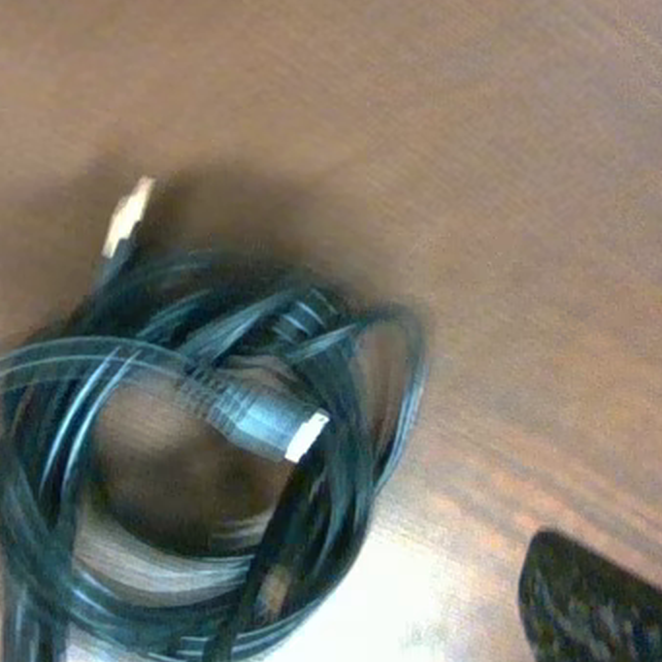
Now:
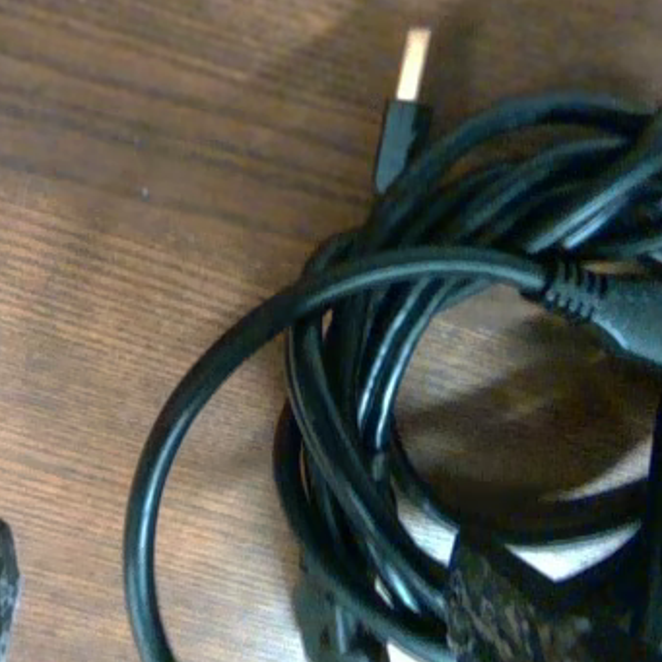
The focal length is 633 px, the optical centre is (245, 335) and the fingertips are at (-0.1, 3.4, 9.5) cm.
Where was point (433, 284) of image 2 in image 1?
[115, 367]
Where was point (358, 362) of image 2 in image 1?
[56, 416]
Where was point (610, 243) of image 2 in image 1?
[239, 357]
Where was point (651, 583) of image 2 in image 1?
[242, 598]
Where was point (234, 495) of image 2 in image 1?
out of view
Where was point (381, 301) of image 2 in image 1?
[76, 375]
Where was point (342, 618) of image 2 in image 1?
[20, 607]
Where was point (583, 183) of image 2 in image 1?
[226, 313]
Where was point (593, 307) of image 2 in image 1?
[215, 398]
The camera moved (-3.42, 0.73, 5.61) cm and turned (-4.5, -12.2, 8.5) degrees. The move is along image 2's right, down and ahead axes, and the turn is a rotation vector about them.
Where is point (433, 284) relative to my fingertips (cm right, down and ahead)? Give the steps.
In image 1: (115, 367)
Lens distortion: small
Without the rotation = (115, 367) rotated by (4.5, 12.2, -8.5) degrees = (254, 326)
Disparity in x = 254 − 433 = -179 px
Pixels from centre = 254 − 245 = 9 px
Depth = (focal length × move right − pixels from centre × move ahead) ÷ disparity = (633 × (-3.42) − 9 × 5.61) ÷ (-179) = (-2164.86 − 50.49) ÷ (-179) = -2215.35 ÷ (-179) = 12.4 cm
Right of the camera = (x − centre x) × depth ÷ focal length = (433 − 245) × 12.4 ÷ 633 = 3.7 cm
Down from the camera = (y − centre y) × depth ÷ focal length = (284 − 335) × 12.4 ÷ 633 = -1.0 cm
From the fingertips = (right, down, depth) − fingertips = (3.7, -1.0, 12.4) − (-0.1, 3.4, 9.5) = (3.8, -4.4, 2.9) cm
Between the fingers? no
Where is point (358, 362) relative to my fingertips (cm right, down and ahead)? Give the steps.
In image 1: (56, 416)
Lens distortion: small
Without the rotation = (56, 416) rotated by (4.5, 12.2, -8.5) degrees = (206, 380)
Disparity in x = 206 − 358 = -152 px
Pixels from centre = 206 − 245 = -39 px
Depth = (focal length × move right − pixels from centre × move ahead) ÷ disparity = (633 × (-3.42) − (-39) × 5.61) ÷ (-152) = (-2164.86 − (-218.79)) ÷ (-152) = -1946.07 ÷ (-152) = 12.8 cm
Right of the camera = (x − centre x) × depth ÷ focal length = (358 − 245) × 12.8 ÷ 633 = 2.3 cm
Down from the camera = (y − centre y) × depth ÷ focal length = (362 − 335) × 12.8 ÷ 633 = 0.5 cm
From the fingertips = (right, down, depth) − fingertips = (2.3, 0.5, 12.8) − (-0.1, 3.4, 9.5) = (2.4, -2.9, 3.3) cm
Between the fingers? no
